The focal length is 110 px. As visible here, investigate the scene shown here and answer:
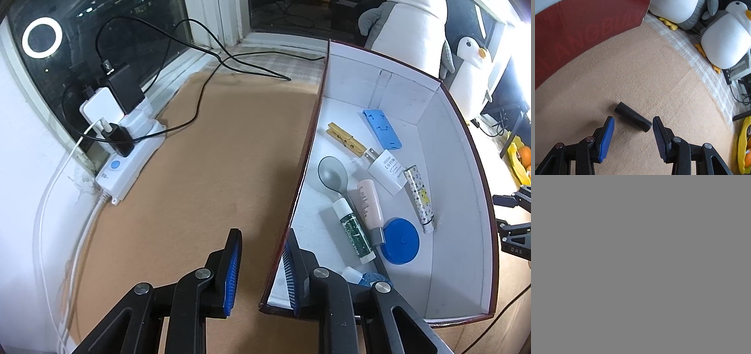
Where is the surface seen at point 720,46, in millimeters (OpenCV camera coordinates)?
(184, -96, 190)

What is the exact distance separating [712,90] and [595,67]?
0.24 metres

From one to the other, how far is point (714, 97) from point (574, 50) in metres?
0.29

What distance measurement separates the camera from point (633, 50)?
178 mm

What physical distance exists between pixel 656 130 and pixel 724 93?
0.24 meters

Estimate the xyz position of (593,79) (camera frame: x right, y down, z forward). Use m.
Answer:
(-0.069, -0.011, 0.138)

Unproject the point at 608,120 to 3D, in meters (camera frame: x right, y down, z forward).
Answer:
(-0.035, 0.035, 0.104)

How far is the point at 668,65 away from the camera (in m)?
0.19

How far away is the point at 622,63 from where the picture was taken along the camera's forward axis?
0.533ft

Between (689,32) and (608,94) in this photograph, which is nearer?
(608,94)

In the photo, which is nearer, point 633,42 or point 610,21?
point 610,21

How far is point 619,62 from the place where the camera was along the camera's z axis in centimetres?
16.1

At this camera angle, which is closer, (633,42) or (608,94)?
(608,94)

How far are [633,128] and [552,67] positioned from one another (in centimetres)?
15.0

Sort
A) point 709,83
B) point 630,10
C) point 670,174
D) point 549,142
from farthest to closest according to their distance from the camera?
point 709,83, point 630,10, point 670,174, point 549,142

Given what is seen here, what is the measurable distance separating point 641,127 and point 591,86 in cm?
8.6

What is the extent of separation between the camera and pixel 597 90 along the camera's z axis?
0.443ft

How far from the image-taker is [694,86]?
0.19 metres

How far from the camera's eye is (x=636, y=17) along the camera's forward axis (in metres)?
0.17

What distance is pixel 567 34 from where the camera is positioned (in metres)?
0.10

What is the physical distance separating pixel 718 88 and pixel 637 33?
23.3 cm

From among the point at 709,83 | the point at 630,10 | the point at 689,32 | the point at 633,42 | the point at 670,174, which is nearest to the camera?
the point at 670,174

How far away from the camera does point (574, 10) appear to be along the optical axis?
0.08m
